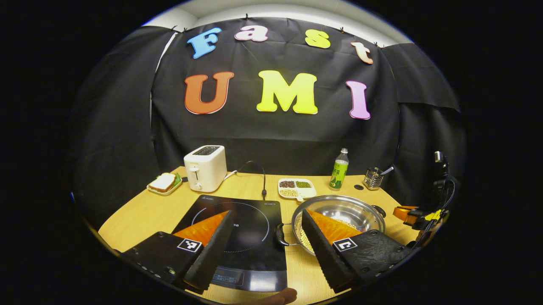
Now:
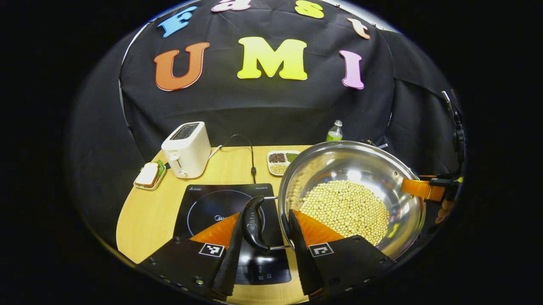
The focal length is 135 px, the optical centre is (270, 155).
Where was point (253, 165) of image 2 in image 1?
[264, 188]
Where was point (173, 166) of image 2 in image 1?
[190, 177]
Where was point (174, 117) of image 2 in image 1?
[197, 139]
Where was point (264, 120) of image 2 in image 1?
[279, 150]
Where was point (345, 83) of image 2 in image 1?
[353, 114]
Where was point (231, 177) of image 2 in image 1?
[242, 195]
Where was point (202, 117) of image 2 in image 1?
[222, 143]
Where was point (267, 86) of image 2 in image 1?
[282, 119]
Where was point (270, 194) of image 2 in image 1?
[277, 210]
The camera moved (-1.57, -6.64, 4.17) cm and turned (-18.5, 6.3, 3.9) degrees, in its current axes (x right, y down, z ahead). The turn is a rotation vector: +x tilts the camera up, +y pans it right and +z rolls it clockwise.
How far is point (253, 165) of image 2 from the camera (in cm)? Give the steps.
In image 1: (264, 188)
Lens distortion: too large to triangulate
Depth ≈ 53.4 cm
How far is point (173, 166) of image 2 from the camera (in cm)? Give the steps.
In image 1: (190, 177)
Lens distortion: too large to triangulate
Depth ≈ 39.6 cm
